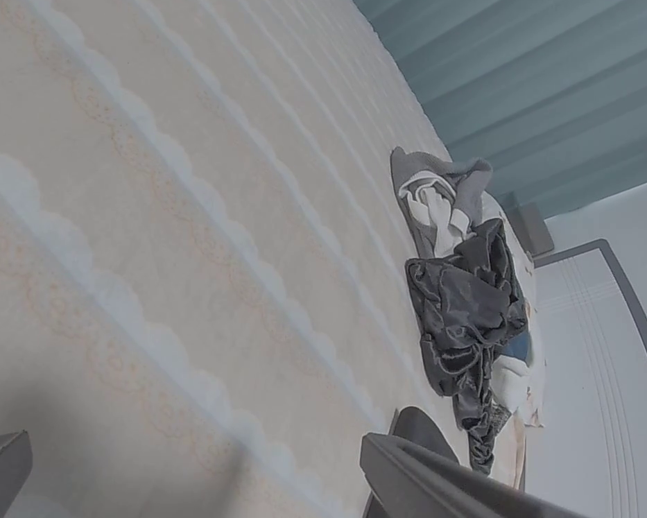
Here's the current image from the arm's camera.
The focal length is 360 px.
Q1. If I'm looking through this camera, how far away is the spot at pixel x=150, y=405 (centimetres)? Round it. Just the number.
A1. 11

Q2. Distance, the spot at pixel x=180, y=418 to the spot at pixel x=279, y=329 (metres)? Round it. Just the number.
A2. 0.08

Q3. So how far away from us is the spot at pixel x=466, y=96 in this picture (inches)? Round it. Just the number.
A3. 57

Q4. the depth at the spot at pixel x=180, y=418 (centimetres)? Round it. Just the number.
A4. 12

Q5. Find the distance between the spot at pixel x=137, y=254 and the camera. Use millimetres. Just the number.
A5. 128

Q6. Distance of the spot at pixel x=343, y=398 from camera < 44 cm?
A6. yes

